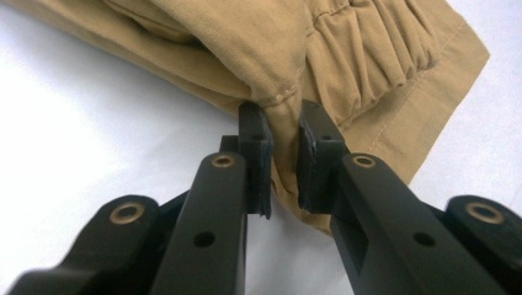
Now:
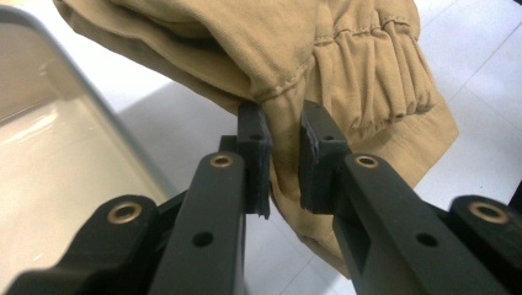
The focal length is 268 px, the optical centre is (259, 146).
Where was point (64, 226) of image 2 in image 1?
out of view
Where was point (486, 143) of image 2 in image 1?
out of view
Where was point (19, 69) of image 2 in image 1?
out of view
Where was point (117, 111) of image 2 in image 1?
out of view
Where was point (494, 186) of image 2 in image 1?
out of view
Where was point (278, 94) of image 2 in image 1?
moved
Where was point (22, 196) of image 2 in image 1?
out of view
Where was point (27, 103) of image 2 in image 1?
out of view
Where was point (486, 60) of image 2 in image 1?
out of view
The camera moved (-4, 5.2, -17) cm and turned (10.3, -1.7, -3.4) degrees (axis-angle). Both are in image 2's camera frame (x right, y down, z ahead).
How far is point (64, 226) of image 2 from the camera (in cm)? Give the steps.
In image 1: out of view, so can't triangulate
Estimated depth ~ 19.8 cm
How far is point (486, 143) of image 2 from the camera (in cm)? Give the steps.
In image 1: out of view, so can't triangulate
Estimated depth ~ 30.3 cm
